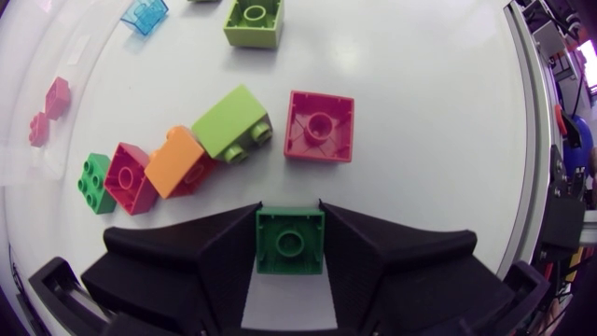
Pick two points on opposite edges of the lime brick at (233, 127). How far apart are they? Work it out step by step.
Actual size ≈ 3.1 cm
Opposite edges: (206, 150), (261, 105)
Apparent size = √((261 - 206)² + (150 - 105)²) = 71 px
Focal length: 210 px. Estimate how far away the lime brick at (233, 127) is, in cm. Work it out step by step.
Depth = focal length × actual size / apparent size = 210 × 3.1 / 71 = 9.2 cm
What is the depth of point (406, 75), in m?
0.125
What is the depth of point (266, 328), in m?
0.105
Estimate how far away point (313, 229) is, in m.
0.096
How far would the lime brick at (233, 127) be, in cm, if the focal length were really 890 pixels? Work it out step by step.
Depth = focal length × actual size / apparent size = 890 × 3.1 / 71 = 38.9 cm
